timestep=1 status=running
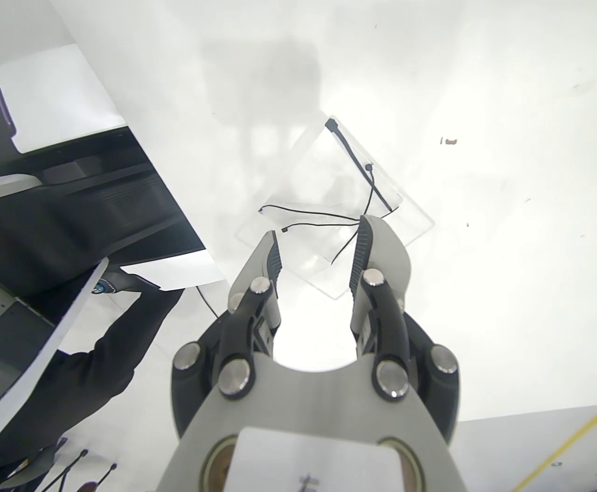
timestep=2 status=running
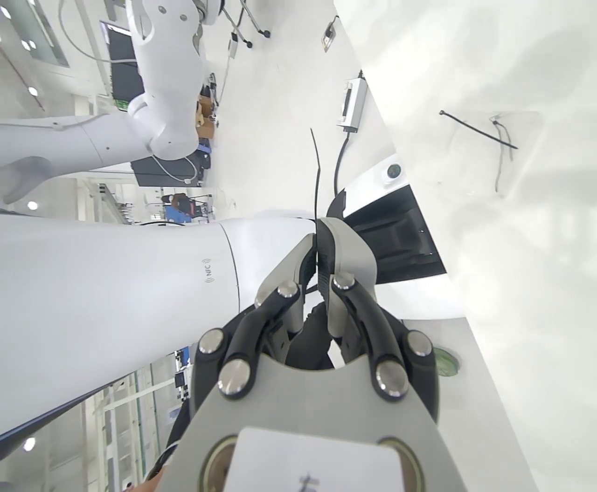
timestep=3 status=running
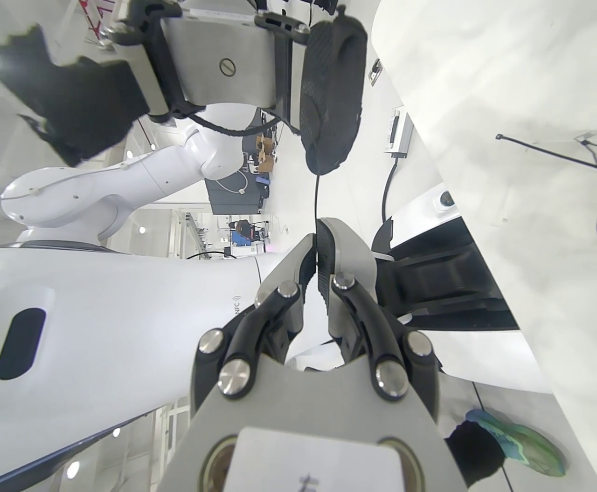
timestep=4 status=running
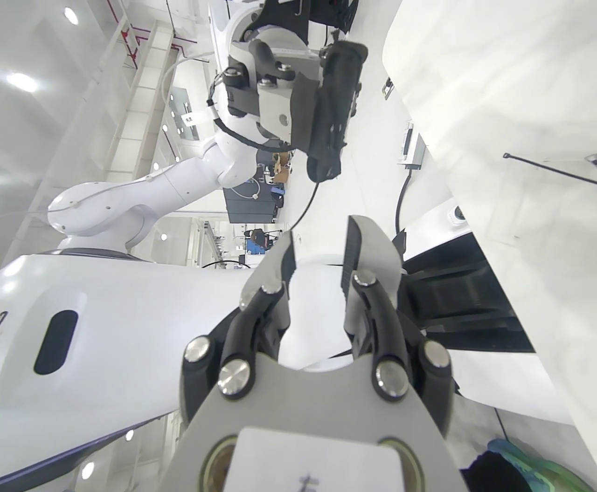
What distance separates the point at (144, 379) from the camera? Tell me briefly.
Roughly 27.6 cm.
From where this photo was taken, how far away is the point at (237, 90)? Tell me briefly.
11.6 cm from the camera.
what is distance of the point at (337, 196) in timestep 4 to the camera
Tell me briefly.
233.5 cm, roughly.
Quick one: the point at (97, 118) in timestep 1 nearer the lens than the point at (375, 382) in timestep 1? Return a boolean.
False
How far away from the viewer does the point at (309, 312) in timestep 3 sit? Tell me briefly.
About 35.2 cm from the camera.
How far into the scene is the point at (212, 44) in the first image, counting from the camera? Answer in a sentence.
It's 11.9 cm away.
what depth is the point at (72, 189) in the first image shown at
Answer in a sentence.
I'd estimate 42.1 cm.
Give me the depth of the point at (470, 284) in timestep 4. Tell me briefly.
Around 63.5 cm.
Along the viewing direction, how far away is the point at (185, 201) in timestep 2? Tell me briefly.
Estimated at 495.5 cm.
